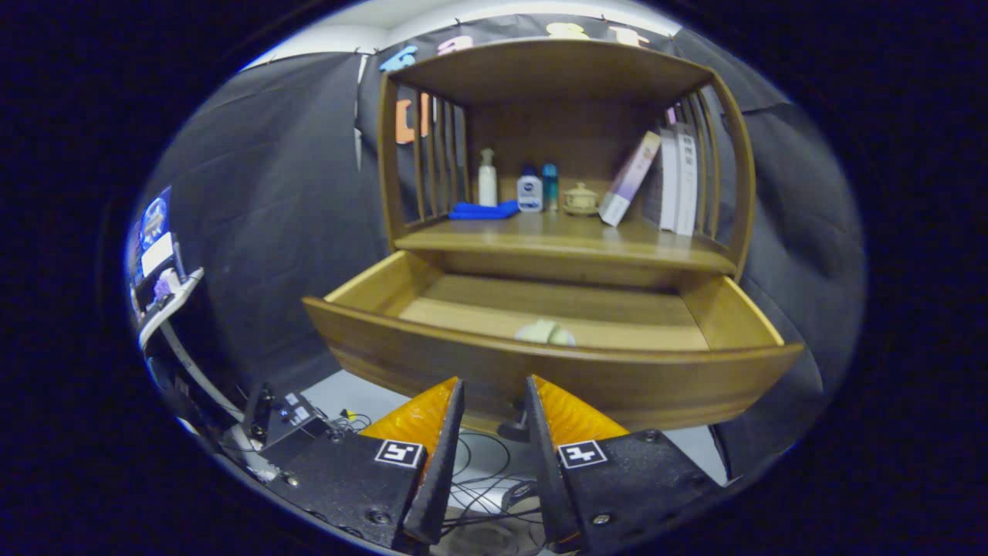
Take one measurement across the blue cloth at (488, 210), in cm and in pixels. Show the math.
Actual span ≈ 16.1 cm
Endpoints: (450, 212), (518, 209)
Span in pixels = √((518 − 450)² + (212 − 209)²) = 68 px
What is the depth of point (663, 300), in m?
0.389
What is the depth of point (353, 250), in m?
1.059
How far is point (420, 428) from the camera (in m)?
0.083
